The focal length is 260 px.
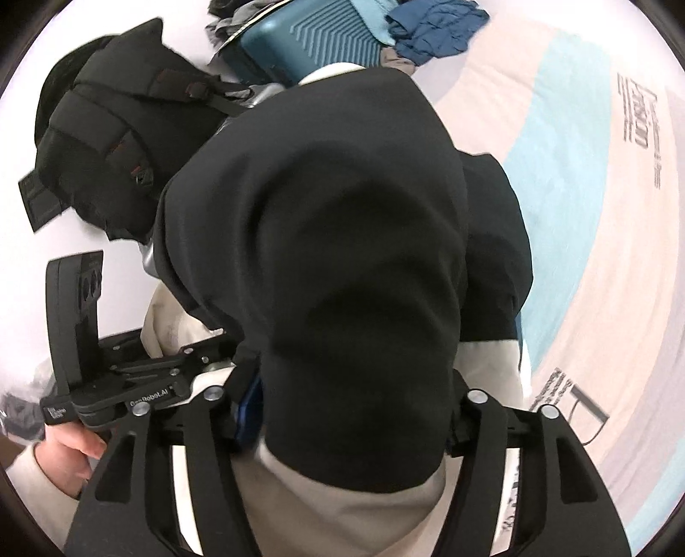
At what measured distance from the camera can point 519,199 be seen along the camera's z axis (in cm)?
25.1

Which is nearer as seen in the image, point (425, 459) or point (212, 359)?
point (425, 459)

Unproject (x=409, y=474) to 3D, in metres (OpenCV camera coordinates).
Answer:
(0.018, 0.058, 0.063)

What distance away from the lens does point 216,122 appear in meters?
0.350

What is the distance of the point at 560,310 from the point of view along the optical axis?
0.199 metres

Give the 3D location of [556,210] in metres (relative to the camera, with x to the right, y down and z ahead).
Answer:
(0.234, -0.077, 0.226)

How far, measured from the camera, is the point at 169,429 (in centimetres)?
6.1

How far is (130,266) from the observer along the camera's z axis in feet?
1.707

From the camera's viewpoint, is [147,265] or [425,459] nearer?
[425,459]

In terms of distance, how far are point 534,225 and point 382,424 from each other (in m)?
0.276

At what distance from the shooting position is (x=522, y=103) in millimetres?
274

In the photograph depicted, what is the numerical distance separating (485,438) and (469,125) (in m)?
0.389

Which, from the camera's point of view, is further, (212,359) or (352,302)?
(212,359)

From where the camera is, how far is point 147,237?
0.359 m

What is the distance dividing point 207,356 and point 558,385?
11.35 inches

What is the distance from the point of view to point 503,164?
10.68 inches

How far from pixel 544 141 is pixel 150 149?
57.1 centimetres
